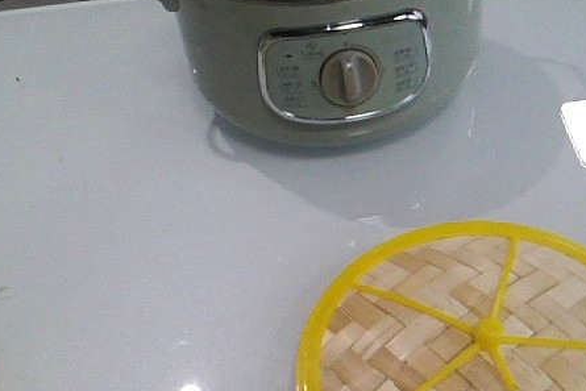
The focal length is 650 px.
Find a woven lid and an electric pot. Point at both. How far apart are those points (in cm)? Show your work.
Woven lid: at (465, 308), depth: about 38.1 cm
Electric pot: at (307, 55), depth: about 43.7 cm
Gap in the image plane: about 19.2 cm
Depth gap = 43.7 - 38.1 = 5.6 cm
Straight-line distance = sqrt(gap in the image plane^2 + depth gap^2) = sqrt(19.2^2 + 5.6^2) = 20.0 cm
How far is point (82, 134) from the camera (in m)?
0.572
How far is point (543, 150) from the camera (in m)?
0.515
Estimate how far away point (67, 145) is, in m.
0.564
